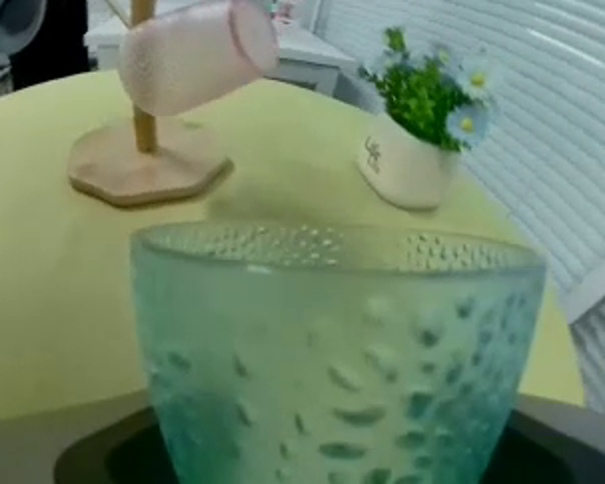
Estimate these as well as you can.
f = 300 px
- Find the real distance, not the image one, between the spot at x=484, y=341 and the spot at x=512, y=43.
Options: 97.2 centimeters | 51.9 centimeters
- 51.9 centimeters
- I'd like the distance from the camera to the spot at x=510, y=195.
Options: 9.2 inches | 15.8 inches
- 15.8 inches
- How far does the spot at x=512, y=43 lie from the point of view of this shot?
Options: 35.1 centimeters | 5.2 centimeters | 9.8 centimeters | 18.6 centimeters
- 35.1 centimeters
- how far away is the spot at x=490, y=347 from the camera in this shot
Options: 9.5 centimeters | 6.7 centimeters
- 6.7 centimeters
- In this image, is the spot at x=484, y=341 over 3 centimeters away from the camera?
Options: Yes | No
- Yes
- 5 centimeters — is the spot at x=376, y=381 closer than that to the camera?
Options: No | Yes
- No
